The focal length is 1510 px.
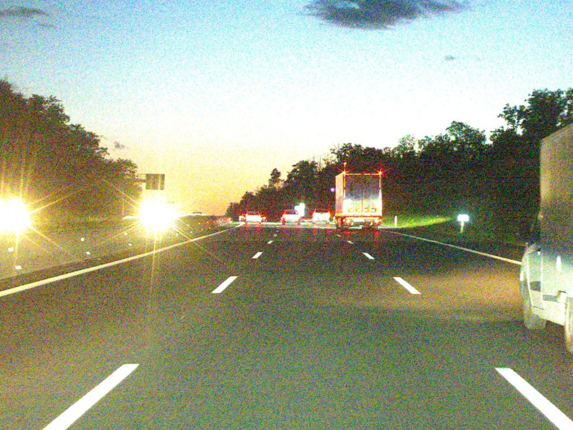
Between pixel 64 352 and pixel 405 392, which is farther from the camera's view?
pixel 64 352

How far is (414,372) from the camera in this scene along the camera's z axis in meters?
14.0

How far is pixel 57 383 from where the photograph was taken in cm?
1279

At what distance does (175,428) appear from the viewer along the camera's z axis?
33.5 ft

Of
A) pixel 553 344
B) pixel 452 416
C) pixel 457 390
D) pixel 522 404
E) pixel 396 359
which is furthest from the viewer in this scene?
pixel 553 344

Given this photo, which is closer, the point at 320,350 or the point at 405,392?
the point at 405,392

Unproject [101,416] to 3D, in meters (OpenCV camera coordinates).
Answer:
(-1.32, 1.43, 10.83)

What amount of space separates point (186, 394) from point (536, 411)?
277cm

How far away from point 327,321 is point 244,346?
133 inches

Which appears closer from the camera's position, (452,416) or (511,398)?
(452,416)

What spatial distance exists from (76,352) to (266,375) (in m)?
3.00

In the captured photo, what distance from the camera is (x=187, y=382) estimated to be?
42.5ft

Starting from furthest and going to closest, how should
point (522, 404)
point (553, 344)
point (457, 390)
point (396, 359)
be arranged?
point (553, 344), point (396, 359), point (457, 390), point (522, 404)

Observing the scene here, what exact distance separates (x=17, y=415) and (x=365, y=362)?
455 cm

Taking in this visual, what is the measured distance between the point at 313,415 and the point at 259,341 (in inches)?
233

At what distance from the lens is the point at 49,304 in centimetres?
2260

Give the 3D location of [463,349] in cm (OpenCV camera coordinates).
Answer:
(184, 140, 1567)

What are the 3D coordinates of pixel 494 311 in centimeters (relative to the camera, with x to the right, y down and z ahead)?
(295, 136, 2129)

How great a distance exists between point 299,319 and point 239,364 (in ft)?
18.1

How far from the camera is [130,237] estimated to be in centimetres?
5155

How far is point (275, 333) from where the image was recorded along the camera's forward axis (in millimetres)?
17569

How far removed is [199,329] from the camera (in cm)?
1817

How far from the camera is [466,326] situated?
18832 millimetres
